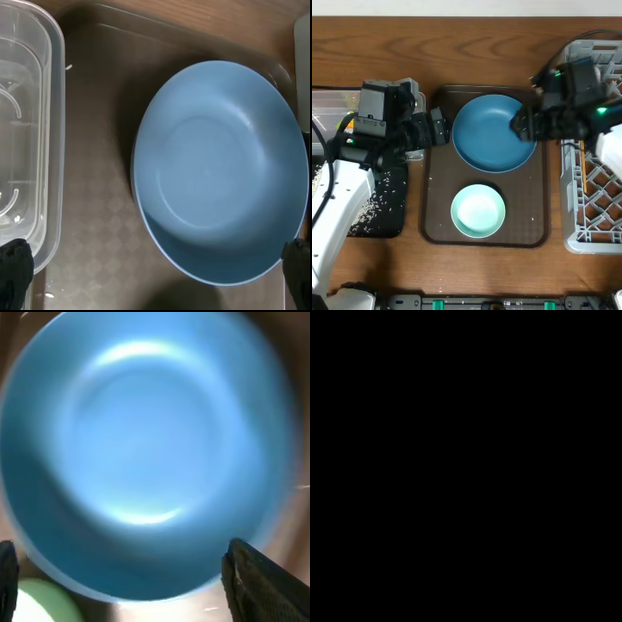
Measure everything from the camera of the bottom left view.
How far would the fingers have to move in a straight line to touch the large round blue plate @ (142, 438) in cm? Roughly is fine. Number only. 15
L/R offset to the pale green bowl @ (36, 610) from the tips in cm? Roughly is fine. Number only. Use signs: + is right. -6
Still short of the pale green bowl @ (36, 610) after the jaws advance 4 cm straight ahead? Yes
